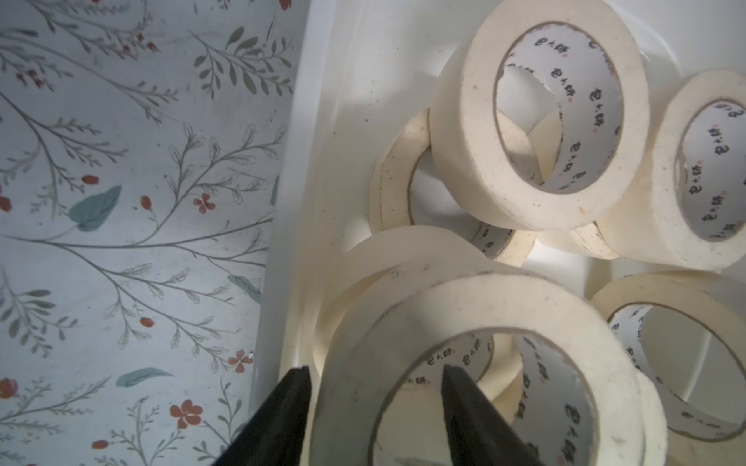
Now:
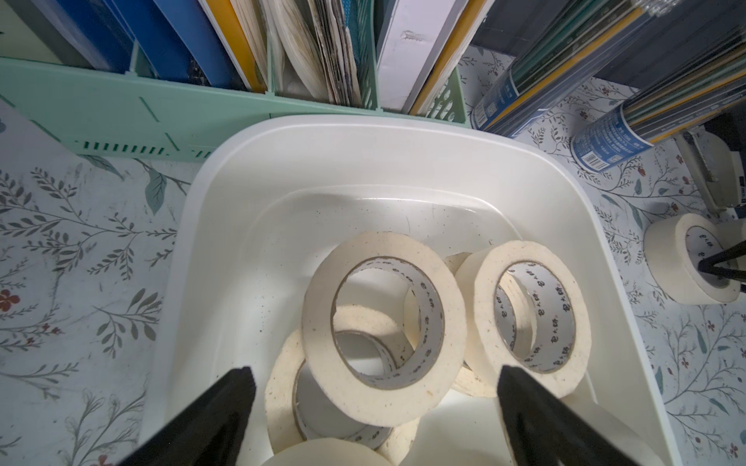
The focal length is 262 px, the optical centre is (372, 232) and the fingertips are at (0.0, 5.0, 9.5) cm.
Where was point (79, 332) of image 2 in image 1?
[176, 57]
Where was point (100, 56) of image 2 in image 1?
out of view
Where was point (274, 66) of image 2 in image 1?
out of view
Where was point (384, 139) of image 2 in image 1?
out of view
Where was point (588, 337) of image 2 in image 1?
out of view
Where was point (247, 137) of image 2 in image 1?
out of view
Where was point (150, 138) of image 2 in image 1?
out of view
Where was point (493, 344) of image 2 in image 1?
[663, 186]
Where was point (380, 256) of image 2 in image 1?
[569, 25]
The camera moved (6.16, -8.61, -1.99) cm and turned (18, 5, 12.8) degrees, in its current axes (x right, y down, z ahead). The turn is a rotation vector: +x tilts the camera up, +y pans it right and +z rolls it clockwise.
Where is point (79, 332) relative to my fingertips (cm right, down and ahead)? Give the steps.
Same point in image 1: (176, 57)
Lens distortion: small, but non-square pixels can throw off triangulation
Depth: about 18.8 cm
Right of the camera: about -21.1 cm
Down from the camera: about 6.7 cm
Offset = (right, down, depth) - fingertips = (-21.1, 6.7, 18.8) - (0.0, 5.0, 9.5) = (-21.1, 1.7, 9.3) cm
If I closed now, would that point be between the fingertips? no
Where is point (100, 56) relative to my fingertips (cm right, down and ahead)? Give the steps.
Same point in image 1: out of view, so can't triangulate
Depth: about 17.3 cm
Right of the camera: about -18.0 cm
Down from the camera: about -11.0 cm
Offset = (right, down, depth) - fingertips = (-18.0, -11.0, 17.3) - (0.0, 5.0, 9.5) = (-18.0, -16.0, 7.8) cm
If I closed now, would that point be between the fingertips? no
